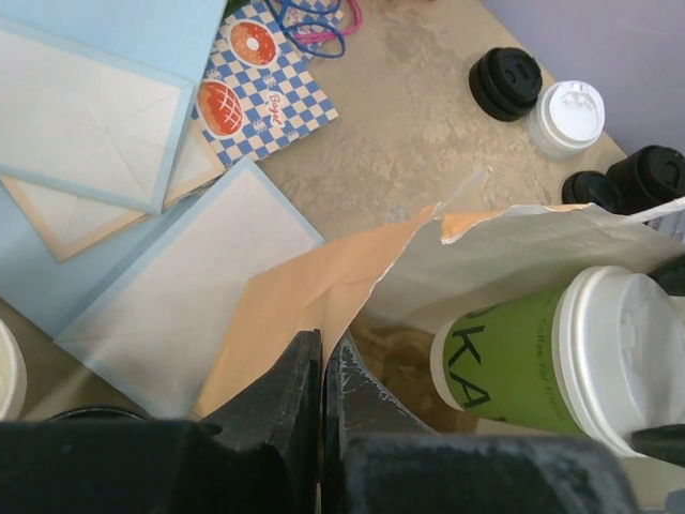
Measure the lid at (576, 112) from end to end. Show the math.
Actual size ~ 7.7 cm
Opposite edges: (576, 81), (576, 141)
Size in pixels = 141 - 81 = 60 px
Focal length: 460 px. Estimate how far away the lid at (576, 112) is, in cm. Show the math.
Depth = focal length * actual size / size in pixels = 460 * 7.7 / 60 = 59.0 cm
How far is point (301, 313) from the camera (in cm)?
15.6
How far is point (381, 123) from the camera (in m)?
0.503
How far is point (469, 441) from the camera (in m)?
0.033
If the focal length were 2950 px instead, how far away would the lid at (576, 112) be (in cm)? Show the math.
Depth = focal length * actual size / size in pixels = 2950 * 7.7 / 60 = 378.6 cm
